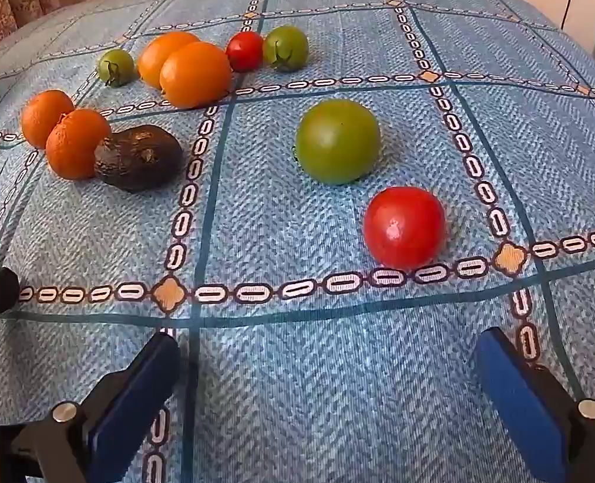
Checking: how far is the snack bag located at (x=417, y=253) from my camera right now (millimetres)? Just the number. can't see any snack bag
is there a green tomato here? yes
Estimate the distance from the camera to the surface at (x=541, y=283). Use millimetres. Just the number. 108
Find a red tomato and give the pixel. (x=404, y=227)
